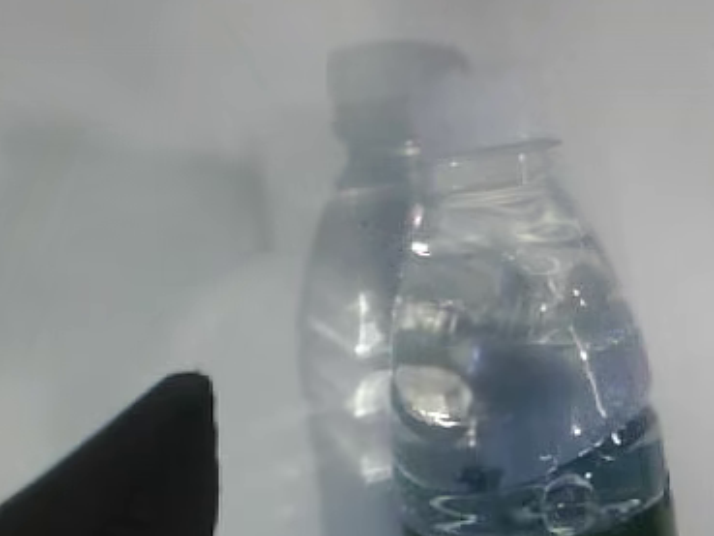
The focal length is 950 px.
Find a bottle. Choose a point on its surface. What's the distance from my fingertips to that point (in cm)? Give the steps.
Where the fingertips would meet: pixel (480, 439), depth ≈ 12.0 cm
Bottle: pixel (531, 471), depth ≈ 19.2 cm
Ahead = object depth - fingertip depth = 19.2 - 12.0 = 7.2 cm
Right of the fingertips ≈ 1.2 cm
Down from the fingertips ≈ 2.5 cm
Total distance = √(ahead² + right² + down²) = √(7.2² + 1.2² + 2.5²) = 7.7 cm
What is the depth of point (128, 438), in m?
0.098
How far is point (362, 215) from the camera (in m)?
0.236
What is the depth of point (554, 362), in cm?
22.3
